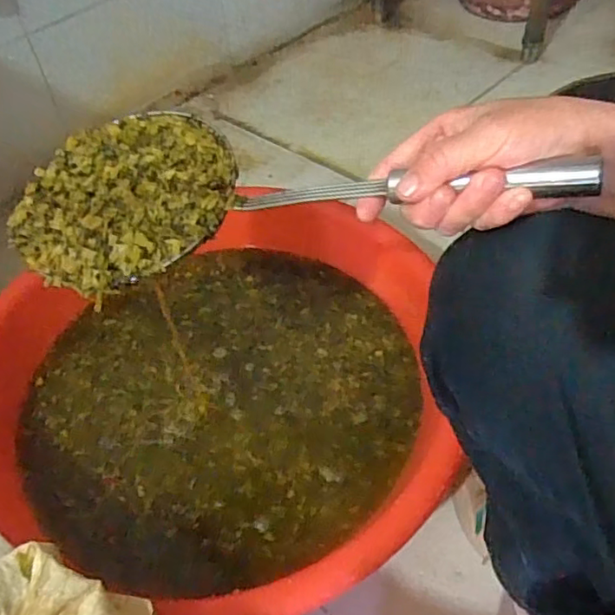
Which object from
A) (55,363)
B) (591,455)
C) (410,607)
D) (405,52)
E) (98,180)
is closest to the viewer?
(591,455)

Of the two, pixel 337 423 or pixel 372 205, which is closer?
pixel 372 205

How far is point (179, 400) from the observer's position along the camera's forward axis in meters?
0.701

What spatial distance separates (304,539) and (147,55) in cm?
103.5

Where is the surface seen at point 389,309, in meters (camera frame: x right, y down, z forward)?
(0.105, 0.002, 0.774)

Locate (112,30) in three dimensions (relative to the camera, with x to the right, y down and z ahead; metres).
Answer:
(-0.376, -0.532, 1.154)

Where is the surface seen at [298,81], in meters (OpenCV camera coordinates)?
(-0.020, -0.502, 1.339)

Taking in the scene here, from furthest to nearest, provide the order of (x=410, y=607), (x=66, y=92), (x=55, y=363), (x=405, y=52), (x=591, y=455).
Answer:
(x=405, y=52) → (x=66, y=92) → (x=55, y=363) → (x=410, y=607) → (x=591, y=455)

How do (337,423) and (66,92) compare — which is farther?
(66,92)

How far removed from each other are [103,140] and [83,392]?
35.0 centimetres

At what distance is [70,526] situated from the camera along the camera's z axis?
1.993ft

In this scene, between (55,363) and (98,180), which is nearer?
(98,180)

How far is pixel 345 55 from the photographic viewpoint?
1.392 metres

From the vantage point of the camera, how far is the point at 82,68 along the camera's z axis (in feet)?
3.801

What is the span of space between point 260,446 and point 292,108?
0.863 meters

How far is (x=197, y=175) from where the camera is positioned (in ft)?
1.464

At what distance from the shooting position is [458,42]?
140.6 centimetres

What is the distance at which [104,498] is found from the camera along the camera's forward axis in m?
0.629

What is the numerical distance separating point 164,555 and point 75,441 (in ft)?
0.601

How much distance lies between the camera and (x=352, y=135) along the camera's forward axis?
4.116 feet

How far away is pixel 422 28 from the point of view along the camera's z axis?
4.847ft

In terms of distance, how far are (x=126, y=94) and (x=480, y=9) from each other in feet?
2.898

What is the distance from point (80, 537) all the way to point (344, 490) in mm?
271
